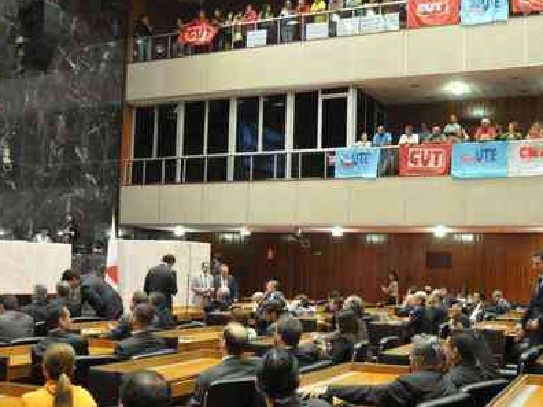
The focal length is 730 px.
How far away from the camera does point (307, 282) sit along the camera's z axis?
19689 mm

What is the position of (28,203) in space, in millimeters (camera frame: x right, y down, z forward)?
(-5291, 3, 16319)

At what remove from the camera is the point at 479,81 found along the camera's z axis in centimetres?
1650

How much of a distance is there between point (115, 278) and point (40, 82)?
632cm

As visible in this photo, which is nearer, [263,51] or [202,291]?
[202,291]

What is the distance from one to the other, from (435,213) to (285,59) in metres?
5.29

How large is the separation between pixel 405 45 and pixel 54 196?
28.3ft

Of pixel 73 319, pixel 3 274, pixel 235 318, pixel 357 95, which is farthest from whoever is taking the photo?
pixel 357 95

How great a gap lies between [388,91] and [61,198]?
26.7 feet

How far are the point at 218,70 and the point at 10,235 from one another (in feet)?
20.6

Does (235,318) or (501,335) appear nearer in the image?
(235,318)

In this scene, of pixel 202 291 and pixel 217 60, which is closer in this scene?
pixel 202 291

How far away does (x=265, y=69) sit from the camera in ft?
57.9

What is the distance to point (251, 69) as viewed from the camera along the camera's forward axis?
1784cm

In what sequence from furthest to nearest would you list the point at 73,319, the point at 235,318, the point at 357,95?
the point at 357,95, the point at 73,319, the point at 235,318

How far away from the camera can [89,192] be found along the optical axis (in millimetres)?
18135

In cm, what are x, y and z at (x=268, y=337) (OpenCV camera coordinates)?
(-3, 142, 773)

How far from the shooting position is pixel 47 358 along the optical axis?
13.2ft

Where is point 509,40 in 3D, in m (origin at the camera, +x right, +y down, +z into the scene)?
(4.91, -3.37, 14.94)

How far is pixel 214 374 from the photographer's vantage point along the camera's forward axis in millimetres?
4735

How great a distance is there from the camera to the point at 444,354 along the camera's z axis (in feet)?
16.6

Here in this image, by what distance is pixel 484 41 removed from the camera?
15.2m

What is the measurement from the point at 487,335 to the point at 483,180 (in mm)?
5957
